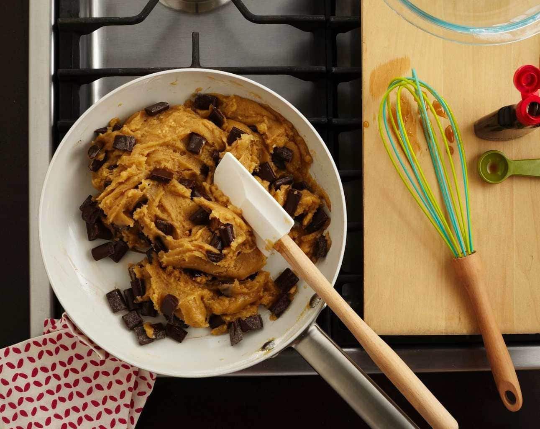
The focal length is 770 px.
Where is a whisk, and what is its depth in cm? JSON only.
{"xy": [449, 213], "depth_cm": 64.8}
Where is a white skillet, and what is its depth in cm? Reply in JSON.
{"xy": [106, 274], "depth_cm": 65.7}
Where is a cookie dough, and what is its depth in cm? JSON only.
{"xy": [197, 193], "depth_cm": 62.9}
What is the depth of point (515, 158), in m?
0.664
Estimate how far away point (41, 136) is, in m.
0.647
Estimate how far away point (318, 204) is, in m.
0.642
